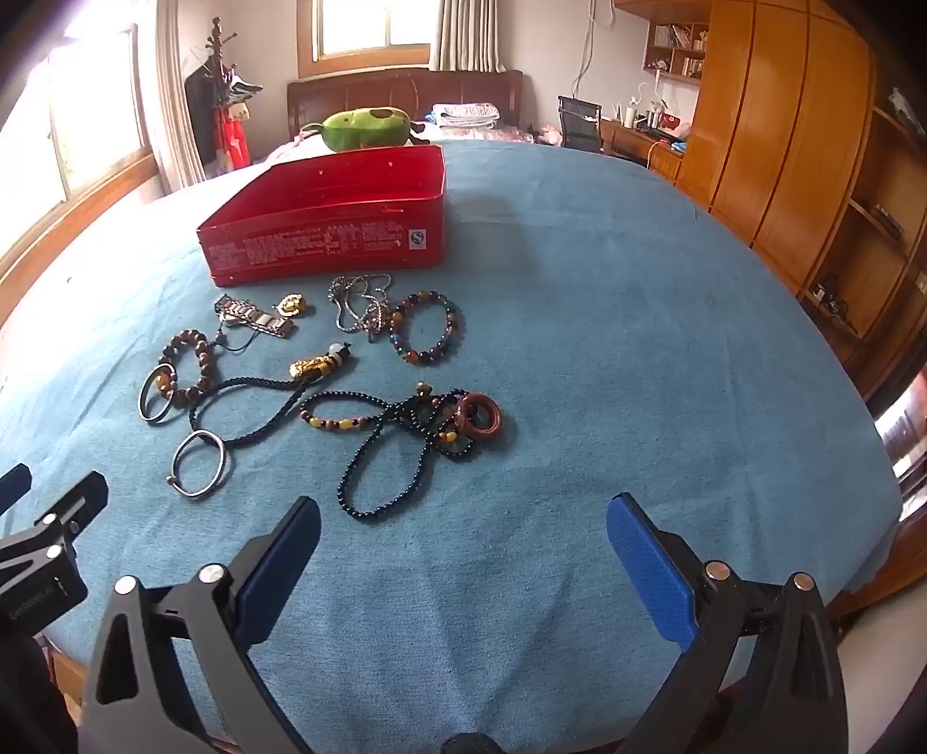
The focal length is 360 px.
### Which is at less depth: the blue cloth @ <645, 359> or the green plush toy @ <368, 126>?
blue cloth

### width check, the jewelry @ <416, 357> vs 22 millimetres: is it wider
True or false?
true

